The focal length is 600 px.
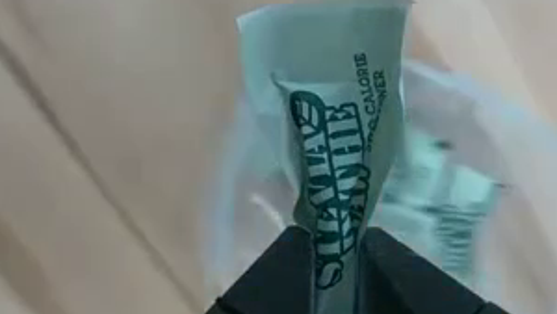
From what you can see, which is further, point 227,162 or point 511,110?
point 511,110

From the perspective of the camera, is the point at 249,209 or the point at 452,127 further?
the point at 452,127

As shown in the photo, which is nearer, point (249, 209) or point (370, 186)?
point (370, 186)

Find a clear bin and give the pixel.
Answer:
[544, 227]

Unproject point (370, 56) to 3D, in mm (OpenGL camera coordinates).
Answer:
(15, 16, -98)

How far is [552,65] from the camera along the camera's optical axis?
0.273 meters

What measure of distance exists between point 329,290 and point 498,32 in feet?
0.653

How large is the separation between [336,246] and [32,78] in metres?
0.147

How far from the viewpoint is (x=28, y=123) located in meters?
0.207

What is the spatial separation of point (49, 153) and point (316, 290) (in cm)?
13.9

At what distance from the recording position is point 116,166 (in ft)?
0.710

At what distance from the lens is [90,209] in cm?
21.4

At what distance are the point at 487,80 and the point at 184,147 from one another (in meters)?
0.135

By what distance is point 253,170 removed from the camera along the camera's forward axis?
0.756ft

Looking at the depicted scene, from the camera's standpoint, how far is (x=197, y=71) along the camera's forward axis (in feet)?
0.736

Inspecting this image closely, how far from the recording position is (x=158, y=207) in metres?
0.221

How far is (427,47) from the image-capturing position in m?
0.253

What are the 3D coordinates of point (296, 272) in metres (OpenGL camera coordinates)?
(0.003, -0.016, -0.085)
